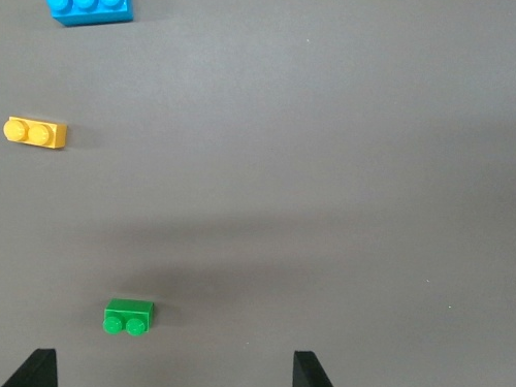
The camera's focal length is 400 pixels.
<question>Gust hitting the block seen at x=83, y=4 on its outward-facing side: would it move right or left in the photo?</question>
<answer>Right</answer>
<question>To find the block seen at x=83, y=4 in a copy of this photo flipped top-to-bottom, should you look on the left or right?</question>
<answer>Left</answer>
